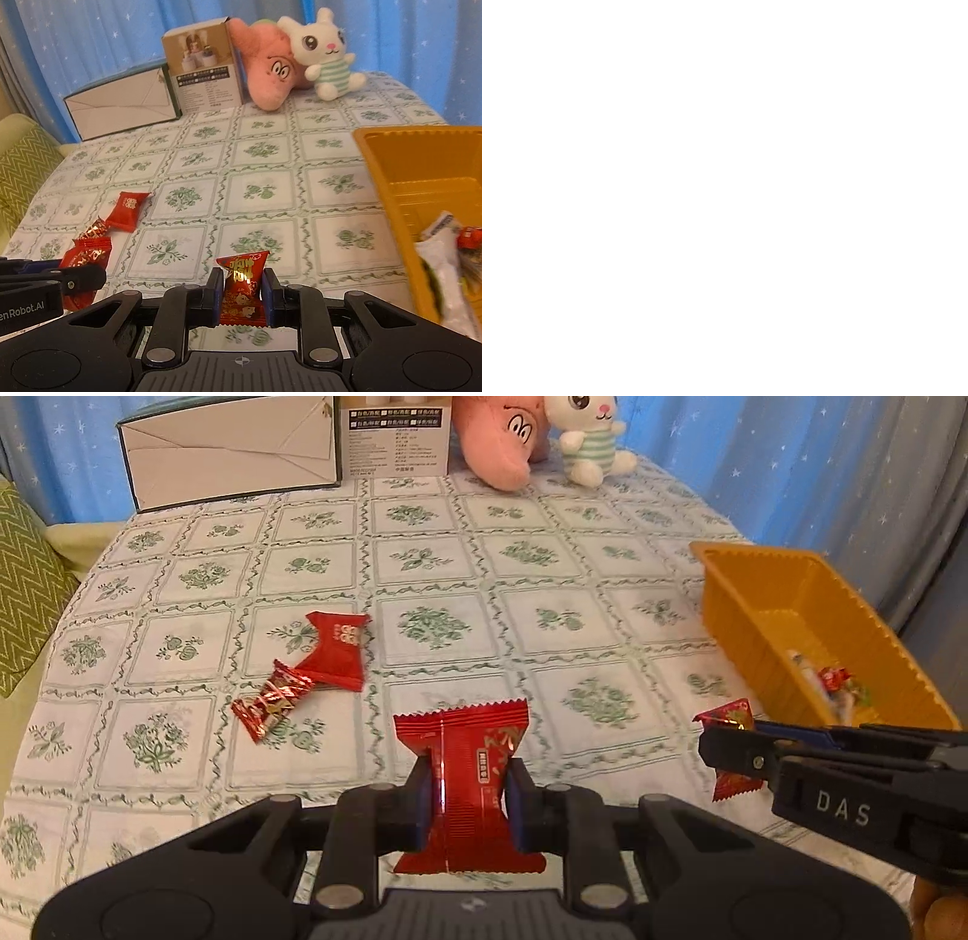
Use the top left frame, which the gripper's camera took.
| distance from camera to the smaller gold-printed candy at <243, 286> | 13.1 centimeters |
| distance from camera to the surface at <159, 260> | 29.0 centimeters |
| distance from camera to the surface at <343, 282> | 22.8 centimeters |
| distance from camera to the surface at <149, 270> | 28.1 centimeters |
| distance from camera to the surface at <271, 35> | 49.2 centimeters |
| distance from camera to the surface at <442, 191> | 27.9 centimeters |
